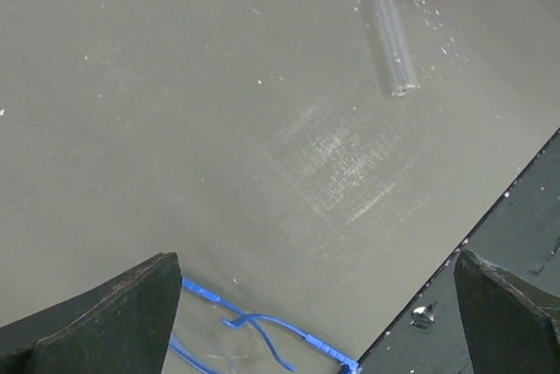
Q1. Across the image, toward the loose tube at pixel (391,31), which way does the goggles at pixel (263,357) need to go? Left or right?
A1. right

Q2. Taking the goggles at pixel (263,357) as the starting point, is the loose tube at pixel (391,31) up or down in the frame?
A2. up

